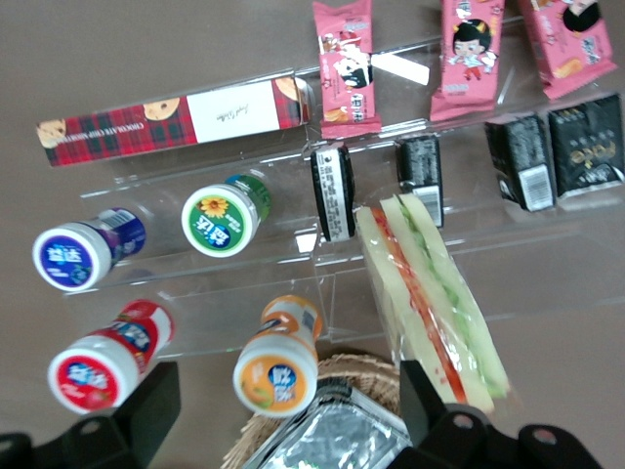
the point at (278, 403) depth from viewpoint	9.7in
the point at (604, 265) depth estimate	17.1in
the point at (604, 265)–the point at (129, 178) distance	22.3in
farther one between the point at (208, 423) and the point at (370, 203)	the point at (208, 423)
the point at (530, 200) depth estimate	11.3in
